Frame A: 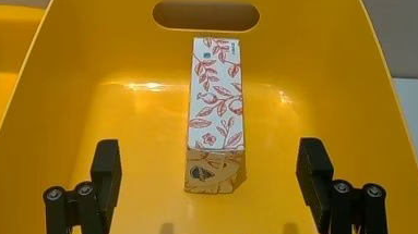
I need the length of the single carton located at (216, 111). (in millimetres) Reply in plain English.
The longest visible dimension of the single carton located at (216, 111) is 113 mm.

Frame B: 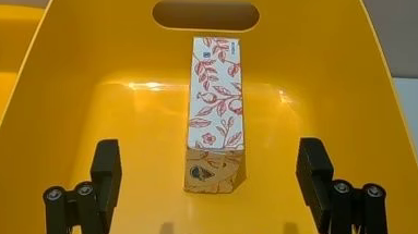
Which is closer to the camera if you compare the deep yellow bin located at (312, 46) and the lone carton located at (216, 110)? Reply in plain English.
Weighing the deep yellow bin located at (312, 46) against the lone carton located at (216, 110) for camera distance, the nearer is the lone carton.

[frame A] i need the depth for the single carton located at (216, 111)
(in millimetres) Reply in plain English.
Looking through the camera, the single carton located at (216, 111) is about 284 mm away.

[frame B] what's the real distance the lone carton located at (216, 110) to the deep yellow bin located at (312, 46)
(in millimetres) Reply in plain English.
The vector from the lone carton located at (216, 110) to the deep yellow bin located at (312, 46) has a length of 102 mm.

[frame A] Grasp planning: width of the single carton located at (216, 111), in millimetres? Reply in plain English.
The physical width of the single carton located at (216, 111) comes out to 36 mm.

